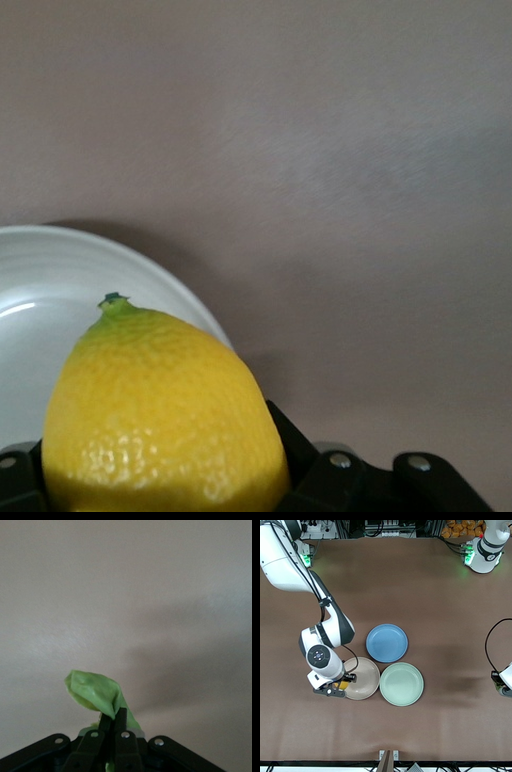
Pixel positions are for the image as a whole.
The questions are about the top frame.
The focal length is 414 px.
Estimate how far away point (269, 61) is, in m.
0.192
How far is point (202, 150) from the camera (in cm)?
19.6
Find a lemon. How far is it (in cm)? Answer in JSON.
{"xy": [165, 411], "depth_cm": 9.4}
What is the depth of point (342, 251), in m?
0.201
